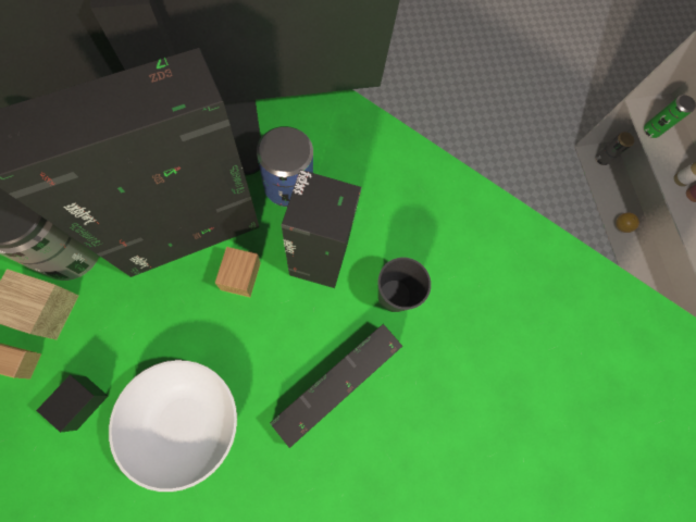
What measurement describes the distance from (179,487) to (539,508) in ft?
1.50

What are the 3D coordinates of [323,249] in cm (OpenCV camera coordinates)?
(-2.7, -1.3, 52.5)

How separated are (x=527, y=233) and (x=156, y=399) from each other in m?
0.58

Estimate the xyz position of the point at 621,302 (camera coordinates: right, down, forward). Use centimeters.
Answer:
(41.2, 6.3, 71.4)

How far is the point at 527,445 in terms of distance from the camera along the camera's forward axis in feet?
2.12

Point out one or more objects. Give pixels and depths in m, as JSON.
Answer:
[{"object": "block", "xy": [72, 404], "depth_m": 0.574}, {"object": "box", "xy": [319, 226], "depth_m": 0.488}, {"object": "monitor", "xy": [226, 37], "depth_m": 0.558}]

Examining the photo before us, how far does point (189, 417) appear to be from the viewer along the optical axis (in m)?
0.62

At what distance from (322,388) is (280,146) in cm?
31.8

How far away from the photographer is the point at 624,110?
144.0 cm

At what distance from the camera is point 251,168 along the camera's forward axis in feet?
2.35

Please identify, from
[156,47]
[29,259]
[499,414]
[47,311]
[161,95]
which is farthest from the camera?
[499,414]

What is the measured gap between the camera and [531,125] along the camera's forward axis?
164.9cm

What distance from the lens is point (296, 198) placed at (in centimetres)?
49.5

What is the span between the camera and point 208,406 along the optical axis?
0.62 metres

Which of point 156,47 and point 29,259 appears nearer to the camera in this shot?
point 156,47

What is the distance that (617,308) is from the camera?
0.71 meters

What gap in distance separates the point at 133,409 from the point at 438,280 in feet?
1.47
